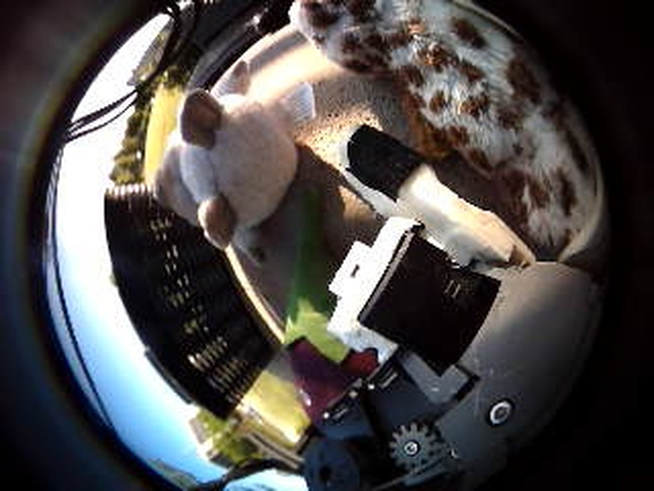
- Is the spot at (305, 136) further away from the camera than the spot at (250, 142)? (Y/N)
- Y
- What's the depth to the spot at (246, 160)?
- 6.9cm
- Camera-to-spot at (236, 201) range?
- 7.7cm
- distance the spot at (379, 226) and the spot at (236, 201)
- 8.5cm
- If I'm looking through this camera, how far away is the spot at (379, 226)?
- 9.3cm
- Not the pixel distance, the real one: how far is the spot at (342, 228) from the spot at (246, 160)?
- 7.1cm
